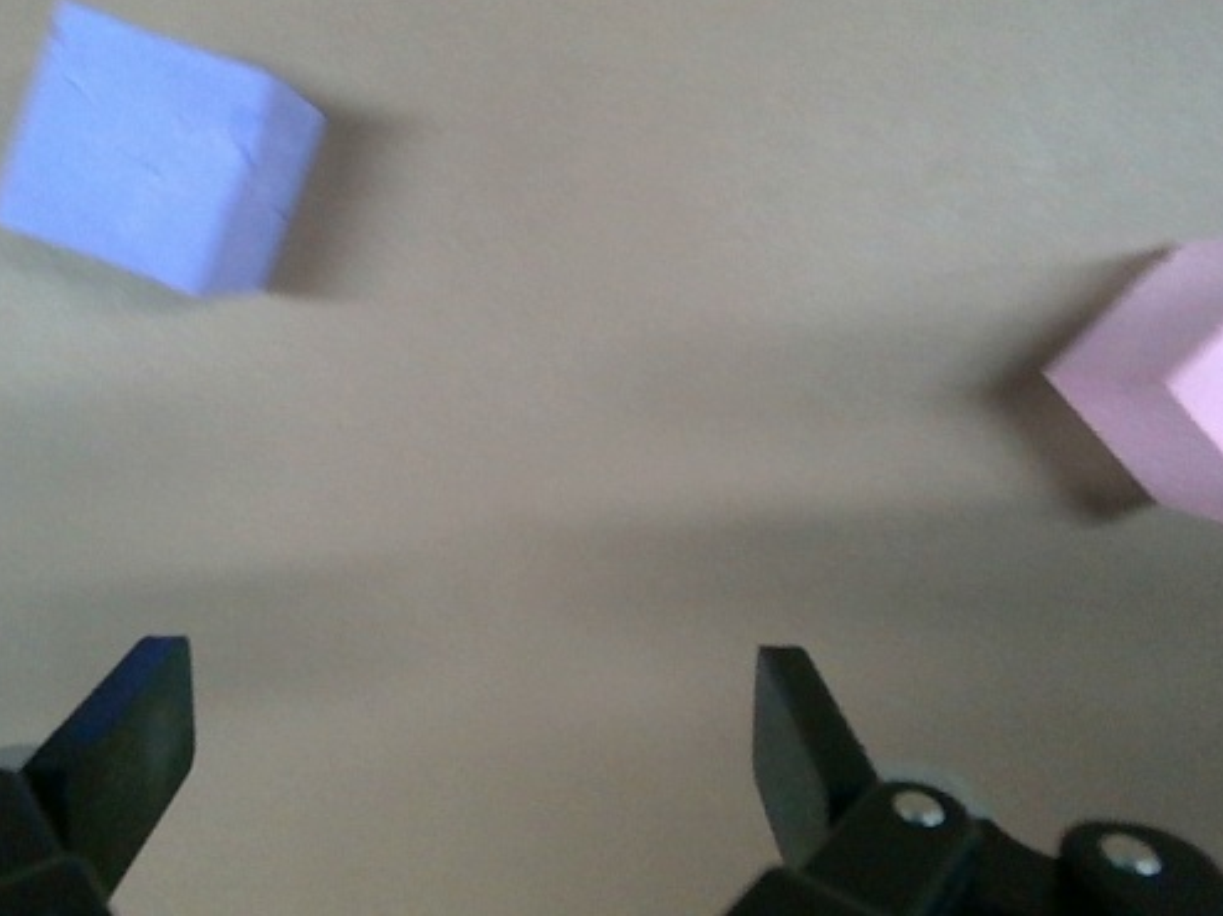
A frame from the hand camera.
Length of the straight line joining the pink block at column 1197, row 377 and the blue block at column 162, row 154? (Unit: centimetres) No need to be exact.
28 cm
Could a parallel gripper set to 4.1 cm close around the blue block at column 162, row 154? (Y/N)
N
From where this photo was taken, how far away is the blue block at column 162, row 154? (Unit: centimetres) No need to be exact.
25 cm
